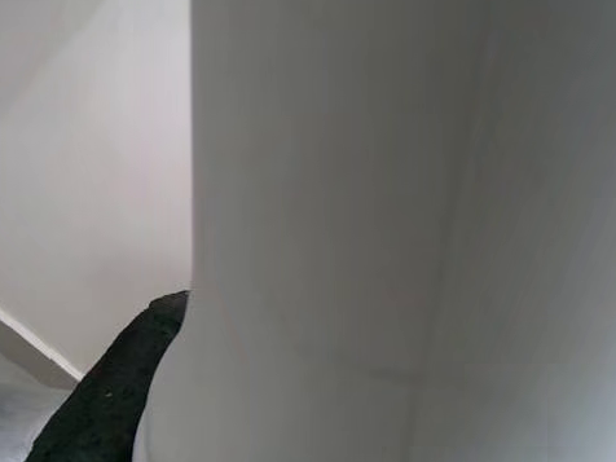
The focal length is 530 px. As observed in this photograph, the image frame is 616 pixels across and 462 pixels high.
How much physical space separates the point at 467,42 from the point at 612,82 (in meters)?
0.015

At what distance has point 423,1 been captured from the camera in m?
0.044

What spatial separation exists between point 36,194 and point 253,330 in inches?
35.31

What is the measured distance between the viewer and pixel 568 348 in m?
0.054

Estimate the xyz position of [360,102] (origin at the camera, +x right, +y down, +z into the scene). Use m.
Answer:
(0.005, -0.011, 0.047)

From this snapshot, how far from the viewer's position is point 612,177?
0.164ft

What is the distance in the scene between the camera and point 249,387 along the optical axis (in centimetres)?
5.3

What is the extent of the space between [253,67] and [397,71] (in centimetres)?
1.7

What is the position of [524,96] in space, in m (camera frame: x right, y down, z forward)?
(0.019, -0.011, 0.046)

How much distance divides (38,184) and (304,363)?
89.5cm

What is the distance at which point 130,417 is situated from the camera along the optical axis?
0.212ft

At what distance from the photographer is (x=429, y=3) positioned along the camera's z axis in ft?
0.143

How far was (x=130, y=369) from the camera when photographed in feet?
0.227

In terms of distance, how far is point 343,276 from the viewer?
50 mm

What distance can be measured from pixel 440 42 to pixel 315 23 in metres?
0.012

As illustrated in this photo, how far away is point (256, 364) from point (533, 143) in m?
0.034

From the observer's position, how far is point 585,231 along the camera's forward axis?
51 millimetres

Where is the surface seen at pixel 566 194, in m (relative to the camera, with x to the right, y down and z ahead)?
(0.024, -0.003, 0.049)
